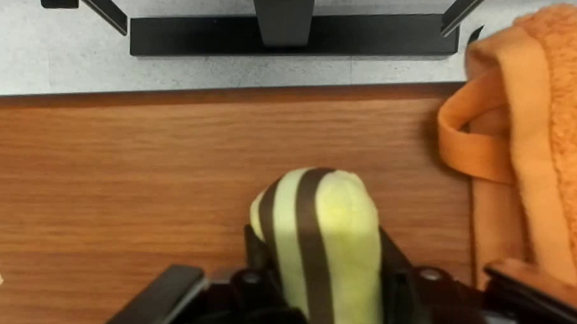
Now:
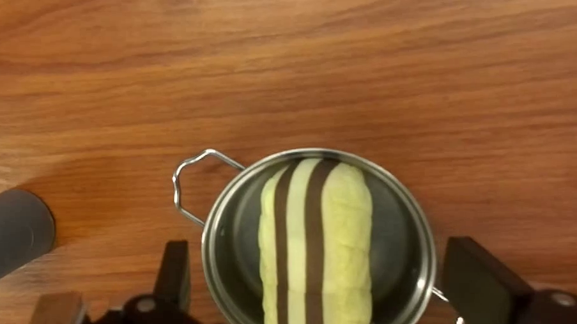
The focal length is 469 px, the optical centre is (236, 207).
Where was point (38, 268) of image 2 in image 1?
out of view
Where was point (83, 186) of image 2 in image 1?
out of view
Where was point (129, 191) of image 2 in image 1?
out of view
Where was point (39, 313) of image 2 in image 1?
on the gripper
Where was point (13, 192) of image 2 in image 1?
out of view
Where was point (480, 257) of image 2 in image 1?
on the gripper
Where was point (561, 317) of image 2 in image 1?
on the gripper
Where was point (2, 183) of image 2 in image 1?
out of view
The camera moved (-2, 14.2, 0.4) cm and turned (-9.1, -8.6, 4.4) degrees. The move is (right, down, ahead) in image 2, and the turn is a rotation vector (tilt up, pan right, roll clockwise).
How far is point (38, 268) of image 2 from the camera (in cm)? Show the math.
In image 1: out of view, so can't triangulate
Depth ≈ 28.6 cm
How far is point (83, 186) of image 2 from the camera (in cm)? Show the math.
In image 1: out of view, so can't triangulate
Depth ≈ 26.3 cm
